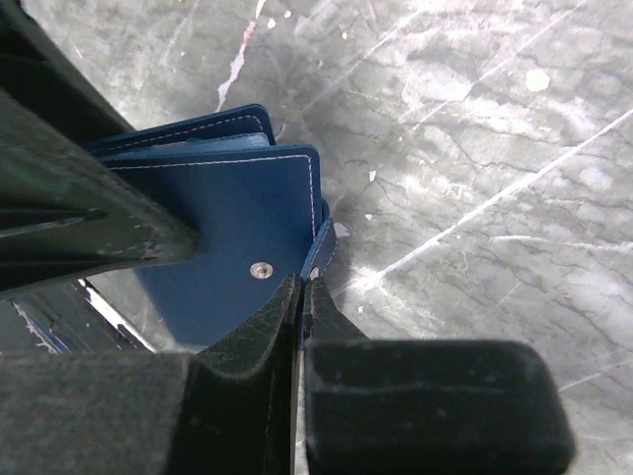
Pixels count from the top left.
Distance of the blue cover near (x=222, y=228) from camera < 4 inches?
No
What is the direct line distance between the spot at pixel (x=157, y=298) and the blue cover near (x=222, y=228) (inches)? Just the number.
2.1
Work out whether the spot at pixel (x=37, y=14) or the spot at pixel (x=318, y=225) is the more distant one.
spot at pixel (x=37, y=14)
